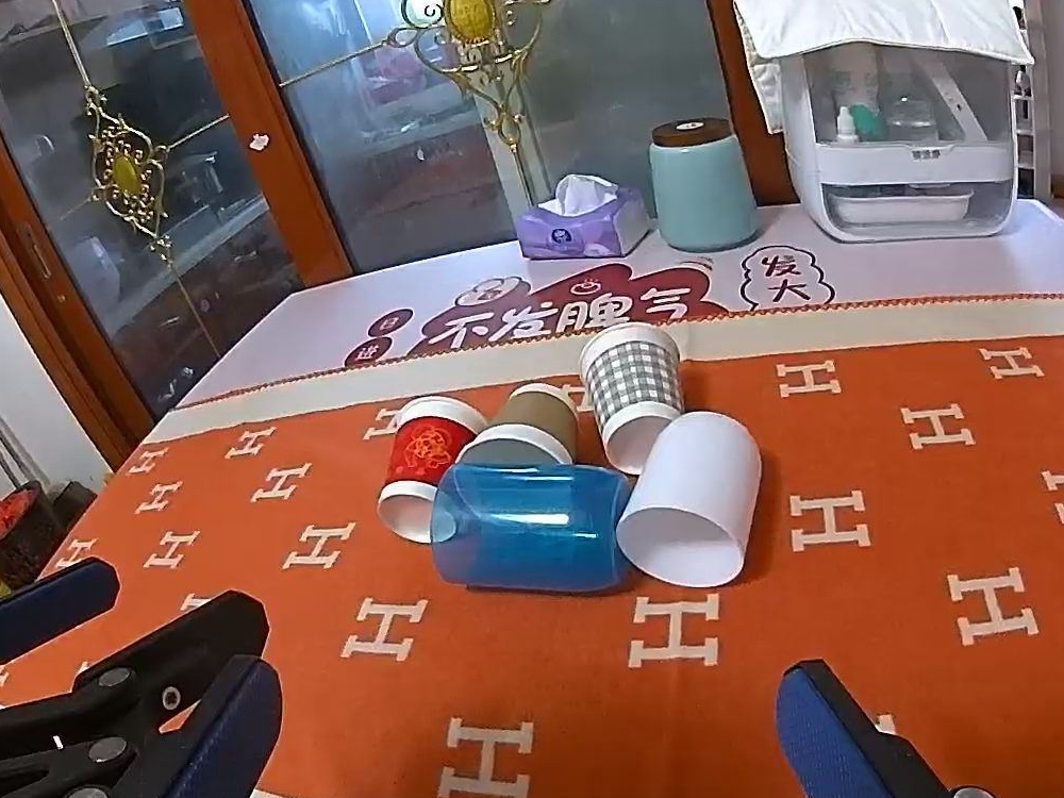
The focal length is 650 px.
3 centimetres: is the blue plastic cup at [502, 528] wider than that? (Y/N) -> Y.
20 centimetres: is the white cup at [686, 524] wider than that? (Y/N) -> N.
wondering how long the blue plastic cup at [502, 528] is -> 10.5 centimetres.
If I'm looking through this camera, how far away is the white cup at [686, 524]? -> 32.5 centimetres.
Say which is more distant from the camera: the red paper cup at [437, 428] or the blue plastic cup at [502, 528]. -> The red paper cup.
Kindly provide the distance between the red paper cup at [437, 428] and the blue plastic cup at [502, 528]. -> 10.7 centimetres.
